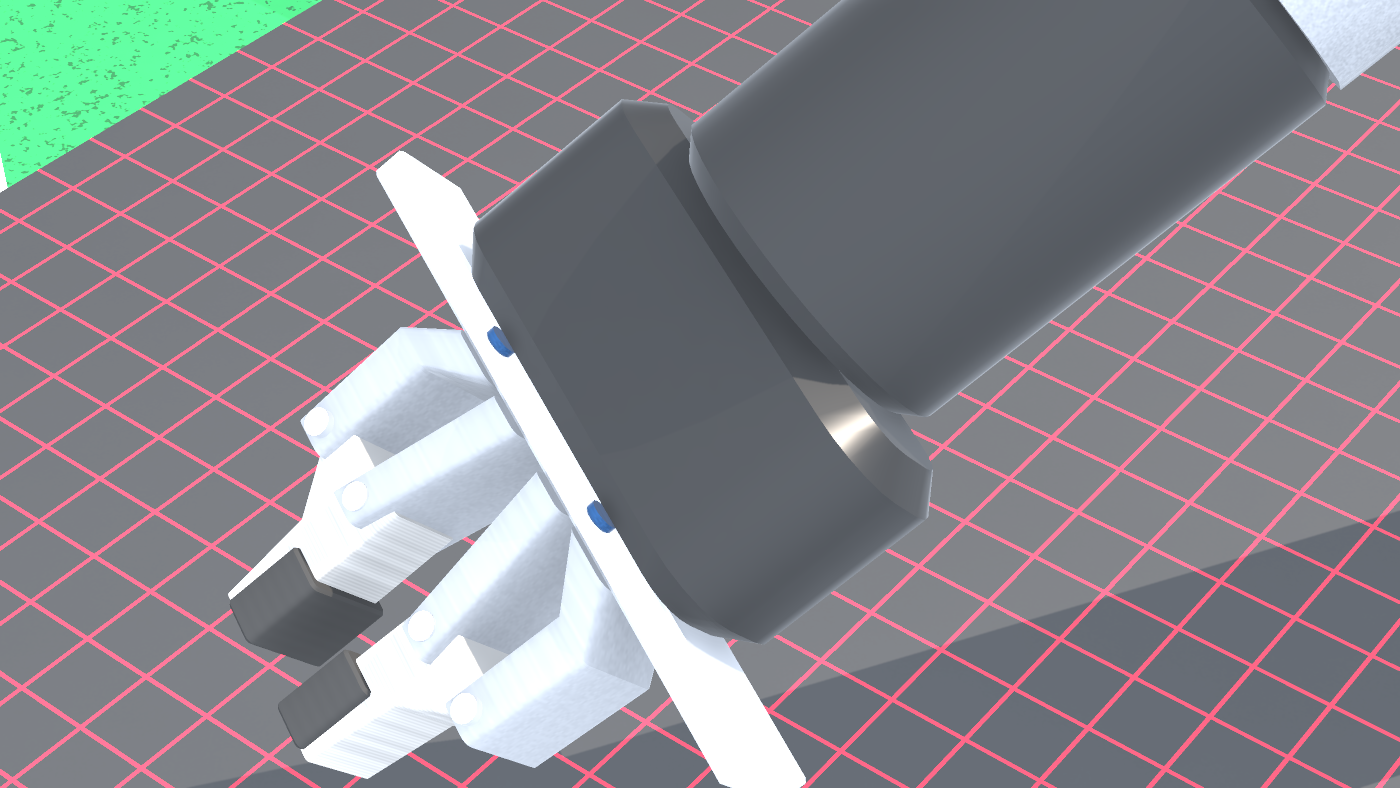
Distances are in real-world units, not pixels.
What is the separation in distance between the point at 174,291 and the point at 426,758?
16.8cm

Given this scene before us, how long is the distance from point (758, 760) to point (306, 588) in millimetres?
81

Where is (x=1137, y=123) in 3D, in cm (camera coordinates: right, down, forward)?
(5.8, -3.6, 34.8)

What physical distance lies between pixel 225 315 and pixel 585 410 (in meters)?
0.277

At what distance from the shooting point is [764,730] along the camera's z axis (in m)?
0.367

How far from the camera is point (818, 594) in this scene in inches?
14.62

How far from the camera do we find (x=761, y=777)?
360 mm

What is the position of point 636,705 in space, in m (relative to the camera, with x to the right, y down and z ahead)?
(-0.013, 0.063, 0.536)

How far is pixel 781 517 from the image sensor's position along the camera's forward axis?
0.358 meters

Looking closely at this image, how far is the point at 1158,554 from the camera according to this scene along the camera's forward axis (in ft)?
1.867

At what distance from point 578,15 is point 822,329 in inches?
15.48

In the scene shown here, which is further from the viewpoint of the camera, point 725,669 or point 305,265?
point 305,265

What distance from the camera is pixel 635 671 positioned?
381 millimetres

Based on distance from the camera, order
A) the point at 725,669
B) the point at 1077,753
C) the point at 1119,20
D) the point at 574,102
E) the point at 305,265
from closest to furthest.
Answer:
1. the point at 1119,20
2. the point at 725,669
3. the point at 1077,753
4. the point at 305,265
5. the point at 574,102

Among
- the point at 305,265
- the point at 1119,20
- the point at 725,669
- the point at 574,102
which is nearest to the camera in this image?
the point at 1119,20

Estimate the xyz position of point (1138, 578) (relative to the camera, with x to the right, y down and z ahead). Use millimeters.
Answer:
(93, 39, 563)

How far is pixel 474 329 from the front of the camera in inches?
15.63

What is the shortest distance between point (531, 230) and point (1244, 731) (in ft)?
0.705

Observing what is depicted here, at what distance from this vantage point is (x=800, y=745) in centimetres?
52.7

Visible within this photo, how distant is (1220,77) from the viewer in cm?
34.7

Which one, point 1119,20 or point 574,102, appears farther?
point 574,102

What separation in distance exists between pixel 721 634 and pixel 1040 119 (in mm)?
85
